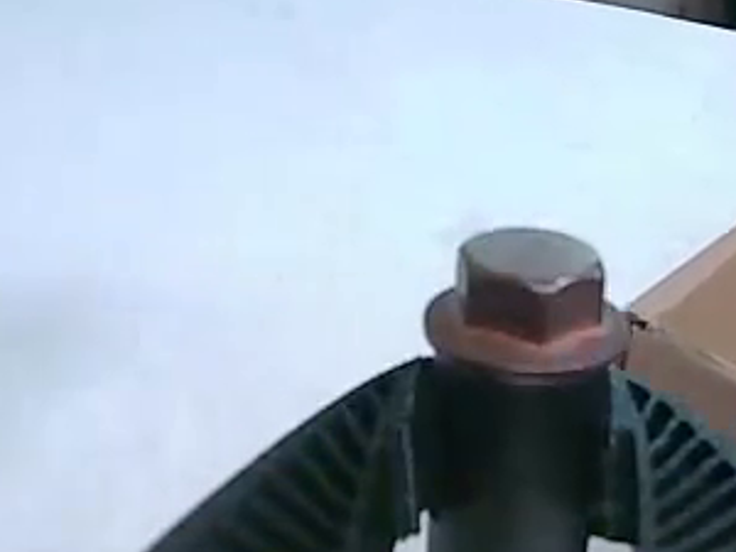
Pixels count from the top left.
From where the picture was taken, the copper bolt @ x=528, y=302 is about 11.5 cm away.
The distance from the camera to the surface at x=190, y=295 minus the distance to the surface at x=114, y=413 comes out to 4.3 cm.
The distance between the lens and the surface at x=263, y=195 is 37.2 cm.
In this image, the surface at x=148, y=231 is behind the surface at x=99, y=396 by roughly 7.1 cm.
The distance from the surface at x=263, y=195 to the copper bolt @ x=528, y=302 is 26.4 cm.
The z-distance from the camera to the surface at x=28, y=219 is 36.8 cm.
